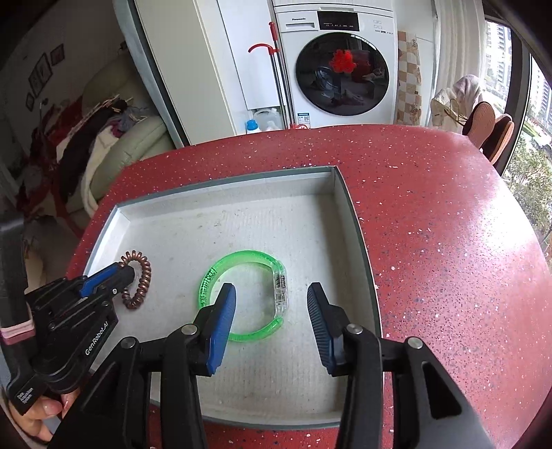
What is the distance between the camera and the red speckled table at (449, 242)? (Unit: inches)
~6.2 in
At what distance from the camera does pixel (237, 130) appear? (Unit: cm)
~93.8 cm
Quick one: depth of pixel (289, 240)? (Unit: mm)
~194 mm
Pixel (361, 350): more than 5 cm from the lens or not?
yes
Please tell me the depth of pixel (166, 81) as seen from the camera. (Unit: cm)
~67.7 cm
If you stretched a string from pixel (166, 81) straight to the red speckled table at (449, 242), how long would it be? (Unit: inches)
~42.5 in
